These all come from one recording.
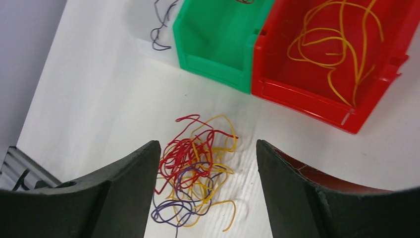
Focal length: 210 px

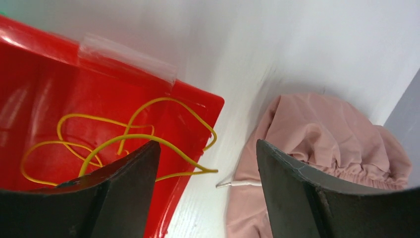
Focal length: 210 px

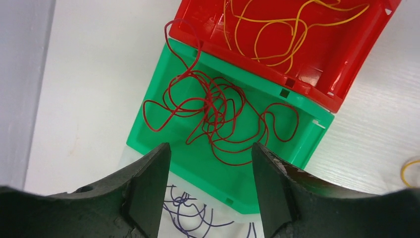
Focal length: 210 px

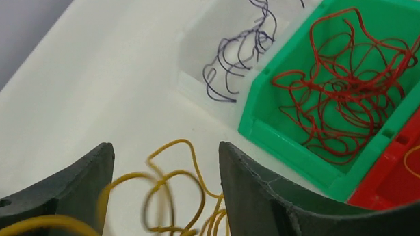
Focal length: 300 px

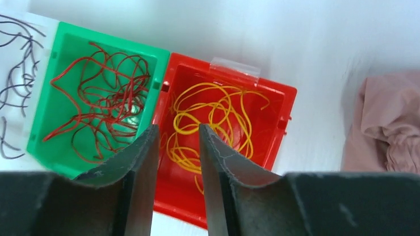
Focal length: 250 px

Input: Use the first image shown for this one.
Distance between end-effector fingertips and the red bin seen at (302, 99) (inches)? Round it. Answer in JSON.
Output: {"answer_in": 5}
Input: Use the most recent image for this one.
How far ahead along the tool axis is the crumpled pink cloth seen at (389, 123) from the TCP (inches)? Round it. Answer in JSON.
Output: {"answer_in": 2}
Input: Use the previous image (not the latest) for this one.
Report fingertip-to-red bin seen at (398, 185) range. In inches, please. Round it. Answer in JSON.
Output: {"answer_in": 10}
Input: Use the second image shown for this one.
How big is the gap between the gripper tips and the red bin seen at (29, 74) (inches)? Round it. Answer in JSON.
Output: {"answer_in": 5}
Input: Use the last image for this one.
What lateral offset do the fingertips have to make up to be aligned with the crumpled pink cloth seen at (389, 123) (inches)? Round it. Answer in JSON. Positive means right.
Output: {"right_in": 8}
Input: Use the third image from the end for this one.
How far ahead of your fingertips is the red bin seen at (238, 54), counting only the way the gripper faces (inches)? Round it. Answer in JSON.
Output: {"answer_in": 3}
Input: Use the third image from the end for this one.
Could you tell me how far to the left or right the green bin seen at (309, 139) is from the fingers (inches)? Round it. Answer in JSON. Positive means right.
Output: {"right_in": 4}
